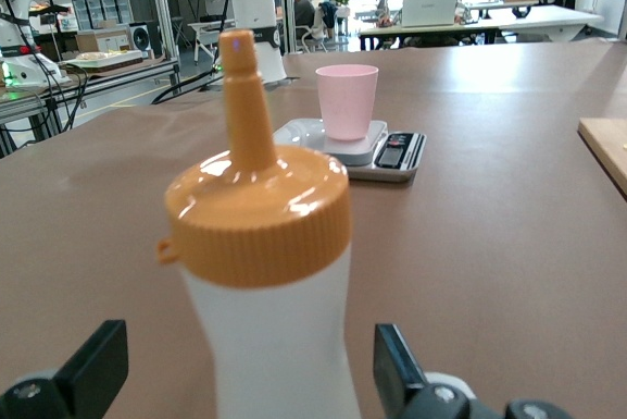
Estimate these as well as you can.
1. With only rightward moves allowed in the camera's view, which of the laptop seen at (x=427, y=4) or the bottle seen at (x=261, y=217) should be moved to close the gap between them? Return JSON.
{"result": "the bottle"}
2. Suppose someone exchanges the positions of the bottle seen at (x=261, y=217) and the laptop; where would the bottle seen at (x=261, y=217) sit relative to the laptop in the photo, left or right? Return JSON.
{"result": "right"}
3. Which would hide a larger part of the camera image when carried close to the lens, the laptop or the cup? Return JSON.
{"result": "the laptop"}
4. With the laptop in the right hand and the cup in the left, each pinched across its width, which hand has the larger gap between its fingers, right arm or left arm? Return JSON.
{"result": "right arm"}
